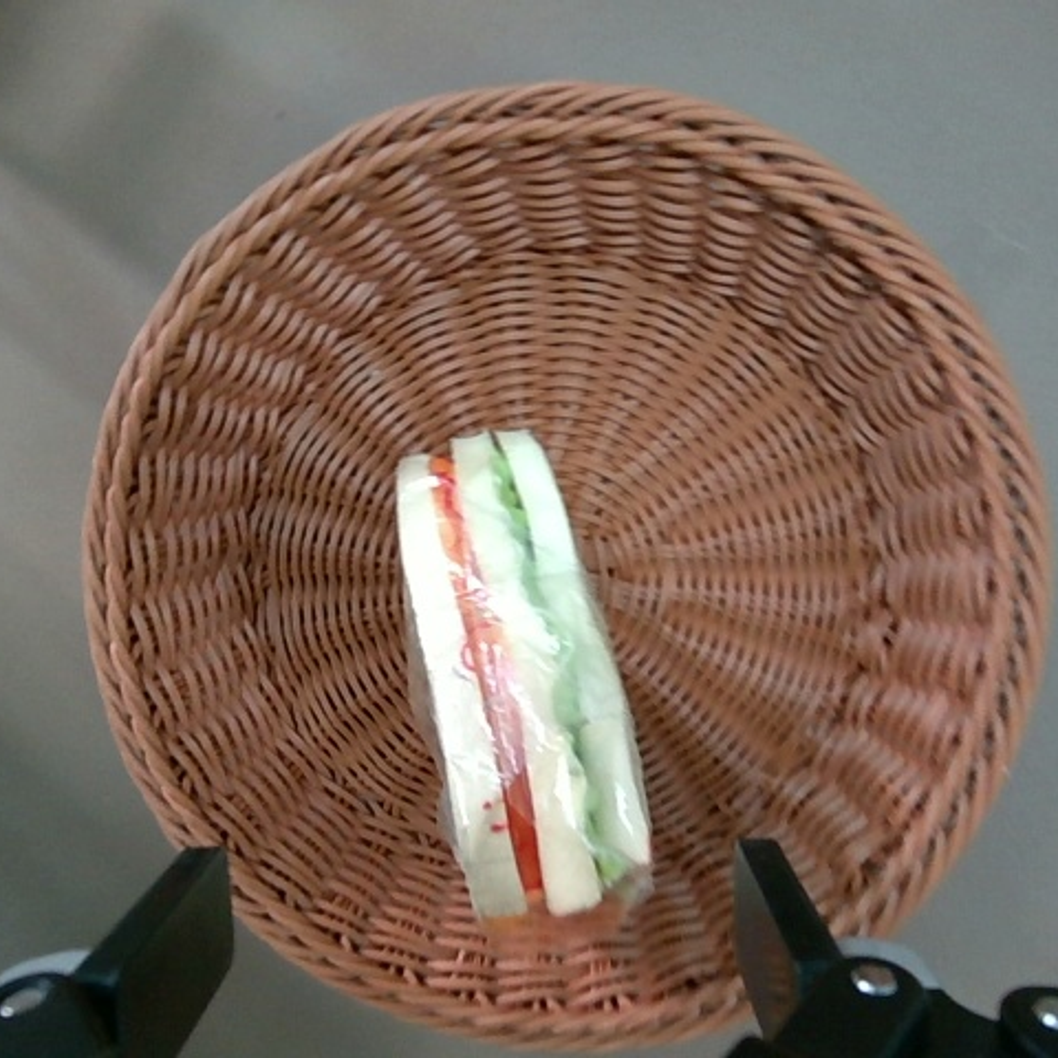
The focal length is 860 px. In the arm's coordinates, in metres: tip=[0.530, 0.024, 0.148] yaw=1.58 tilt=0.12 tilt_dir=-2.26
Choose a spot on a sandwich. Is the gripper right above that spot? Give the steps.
Sandwich: pixel (521, 673)
Going straight down, the gripper lands at: (506, 738)
Offset right in the picture ≈ 0.003 m
Offset up in the picture ≈ 0.014 m
Picture right, in the arm's axes = (cos(yaw), sin(yaw)) = (cos(1.58), sin(1.58)) = (-0.009, 1.000)
Picture up, in the arm's axes = (-sin(yaw), cos(yaw)) = (-1.000, -0.009)
Move = offset right × picture right + offset up × picture up = 0.003 × (-0.009, 1.000) + 0.014 × (-1.000, -0.009) = (-0.014, 0.003) m
New position = tip + move = (0.530, 0.024) + (-0.014, 0.003) = (0.516, 0.027) m
Length of the move = √((-0.014)² + 0.003²) = 0.014 m
Lined up (within 0.02 m)? 0.014 < 0.02, so yes
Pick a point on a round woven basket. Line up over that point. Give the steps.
Round woven basket: pixel (752, 400)
Going straight down, the gripper lands at: (506, 738)
Offset right in the picture ≈ 0.074 m
Offset up in the picture ≈ 0.088 m
Picture right, in the arm's axes = (cos(yaw), sin(yaw)) = (cos(1.58), sin(1.58)) = (-0.009, 1.000)
Picture up, in the arm's axes = (-sin(yaw), cos(yaw)) = (-1.000, -0.009)
Move = offset right × picture right + offset up × picture up = 0.074 × (-0.009, 1.000) + 0.088 × (-1.000, -0.009) = (-0.089, 0.073) m
New position = tip + move = (0.530, 0.024) + (-0.089, 0.073) = (0.441, 0.097) m
Length of the move = √((-0.089)² + 0.073²) = 0.115 m
Lined up before the move (within 0.02 m)? 0.115 ≥ 0.02, so no
